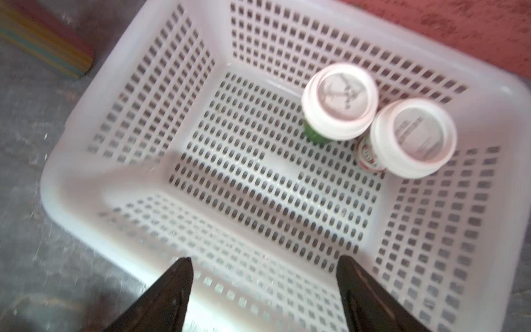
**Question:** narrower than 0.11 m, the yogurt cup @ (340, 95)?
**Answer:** yes

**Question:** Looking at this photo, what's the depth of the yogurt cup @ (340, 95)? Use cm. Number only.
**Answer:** 19

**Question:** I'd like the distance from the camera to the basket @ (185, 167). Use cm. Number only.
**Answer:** 25

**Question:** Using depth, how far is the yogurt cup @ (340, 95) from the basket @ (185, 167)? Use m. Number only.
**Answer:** 0.21

